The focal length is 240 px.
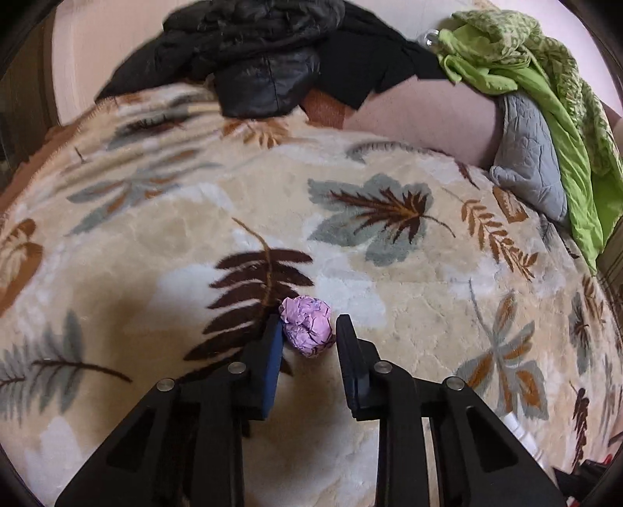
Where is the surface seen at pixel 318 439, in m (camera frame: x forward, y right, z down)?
(0.094, 0.004, 0.088)

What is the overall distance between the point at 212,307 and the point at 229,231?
0.193 feet

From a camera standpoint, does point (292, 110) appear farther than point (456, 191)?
Yes

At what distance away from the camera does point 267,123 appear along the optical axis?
29.6 cm

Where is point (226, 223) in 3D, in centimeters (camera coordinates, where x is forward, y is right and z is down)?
(16.4, -6.0, -2.6)

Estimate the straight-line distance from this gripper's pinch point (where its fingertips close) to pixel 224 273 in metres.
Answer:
0.061

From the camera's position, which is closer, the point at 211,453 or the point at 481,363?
the point at 211,453

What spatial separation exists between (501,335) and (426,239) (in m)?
0.113

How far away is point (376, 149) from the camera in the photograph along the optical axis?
323 millimetres

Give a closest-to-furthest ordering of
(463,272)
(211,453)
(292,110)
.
(211,453) < (463,272) < (292,110)

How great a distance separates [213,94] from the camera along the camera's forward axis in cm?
29.8

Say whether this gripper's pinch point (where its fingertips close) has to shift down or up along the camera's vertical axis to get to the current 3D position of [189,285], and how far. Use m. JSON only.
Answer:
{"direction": "up", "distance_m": 0.020}

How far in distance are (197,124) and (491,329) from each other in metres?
0.406

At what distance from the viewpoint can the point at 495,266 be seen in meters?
0.199

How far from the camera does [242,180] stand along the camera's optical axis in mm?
202

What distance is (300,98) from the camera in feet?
1.093

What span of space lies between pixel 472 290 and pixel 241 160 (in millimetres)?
253

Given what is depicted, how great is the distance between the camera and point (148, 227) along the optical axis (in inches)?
4.95

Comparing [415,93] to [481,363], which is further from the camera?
[415,93]

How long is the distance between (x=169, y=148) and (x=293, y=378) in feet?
0.896

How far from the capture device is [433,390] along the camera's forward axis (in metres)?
0.066

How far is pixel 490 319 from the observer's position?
0.507 feet

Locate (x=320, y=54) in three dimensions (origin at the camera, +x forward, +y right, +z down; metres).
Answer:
(0.307, 0.018, -0.363)

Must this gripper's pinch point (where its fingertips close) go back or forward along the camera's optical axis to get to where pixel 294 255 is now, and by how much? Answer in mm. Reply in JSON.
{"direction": "forward", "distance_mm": 32}

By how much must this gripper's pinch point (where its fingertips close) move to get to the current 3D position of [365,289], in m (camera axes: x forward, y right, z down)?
(0.026, 0.036, -0.016)

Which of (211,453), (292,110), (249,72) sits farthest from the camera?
(292,110)

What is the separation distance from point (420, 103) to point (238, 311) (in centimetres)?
48.9
